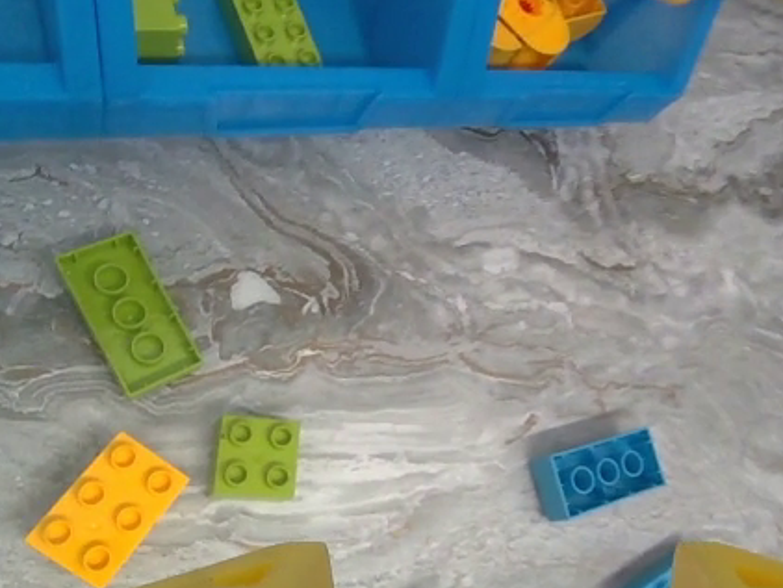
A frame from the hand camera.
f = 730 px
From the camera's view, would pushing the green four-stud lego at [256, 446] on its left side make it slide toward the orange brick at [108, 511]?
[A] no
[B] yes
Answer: A
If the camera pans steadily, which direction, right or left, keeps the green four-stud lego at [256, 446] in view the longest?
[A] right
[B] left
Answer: B
